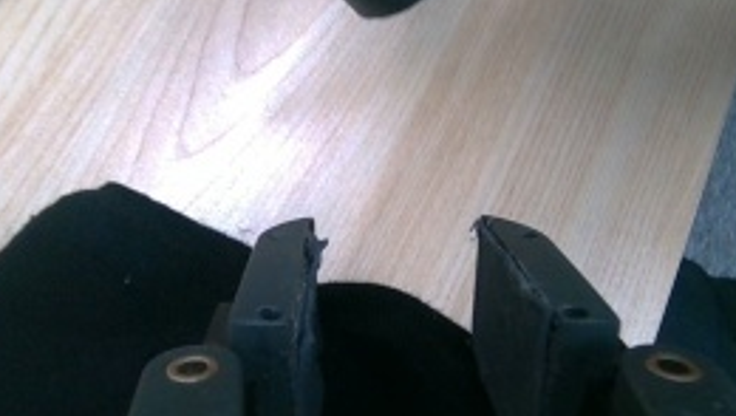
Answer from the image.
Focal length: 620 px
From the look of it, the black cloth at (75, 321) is 12 cm from the camera.
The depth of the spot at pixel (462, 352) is 14 cm.
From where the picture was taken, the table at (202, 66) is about 17 cm away.
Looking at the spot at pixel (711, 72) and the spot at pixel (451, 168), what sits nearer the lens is the spot at pixel (451, 168).
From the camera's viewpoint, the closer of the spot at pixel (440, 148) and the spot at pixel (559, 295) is the spot at pixel (559, 295).
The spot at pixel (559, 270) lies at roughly 9 cm from the camera.
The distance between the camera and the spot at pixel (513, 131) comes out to 18 cm.
